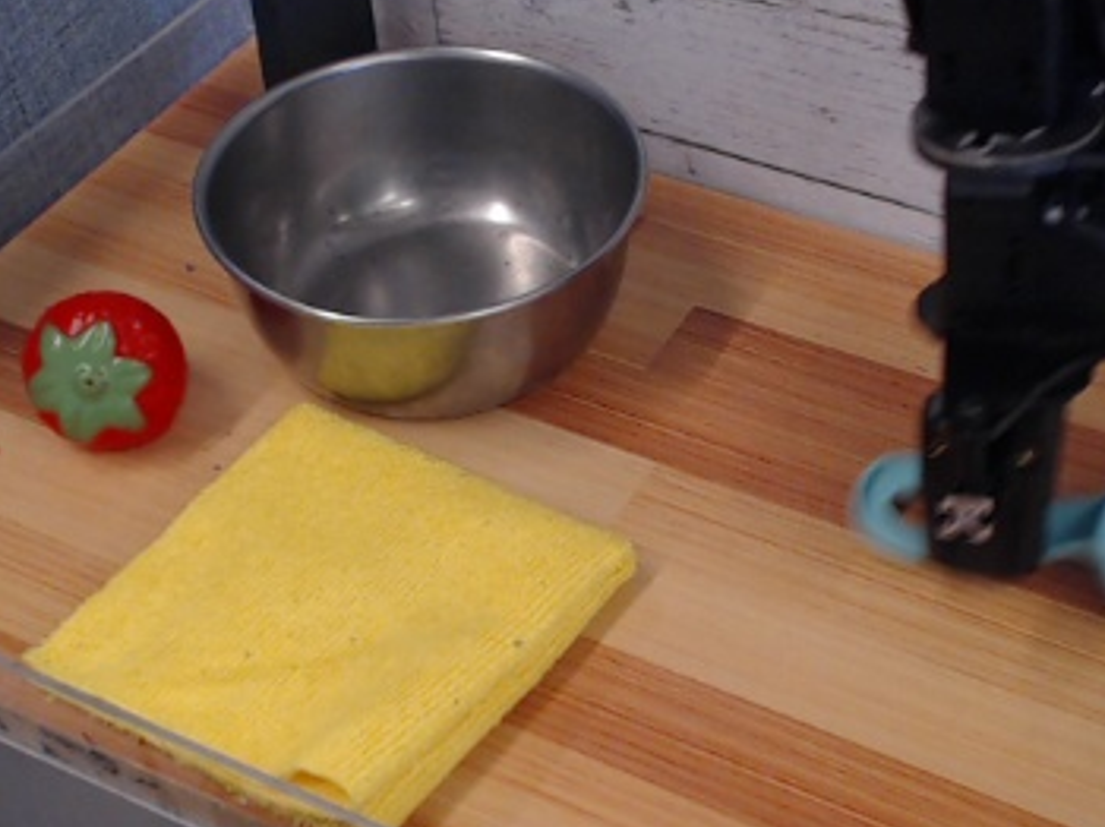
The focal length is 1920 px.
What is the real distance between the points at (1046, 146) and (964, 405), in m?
0.055
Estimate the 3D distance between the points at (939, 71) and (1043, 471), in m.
0.090
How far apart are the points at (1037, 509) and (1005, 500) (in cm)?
0.7
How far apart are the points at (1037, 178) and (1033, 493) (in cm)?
7.0
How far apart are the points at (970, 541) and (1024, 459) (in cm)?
3.4
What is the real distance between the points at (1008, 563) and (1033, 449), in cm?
3.9
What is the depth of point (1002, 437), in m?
0.416
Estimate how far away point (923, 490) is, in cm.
43.0
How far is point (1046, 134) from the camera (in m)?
0.390
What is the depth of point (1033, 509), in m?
0.424
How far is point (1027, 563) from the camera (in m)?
0.437
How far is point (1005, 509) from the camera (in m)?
0.437
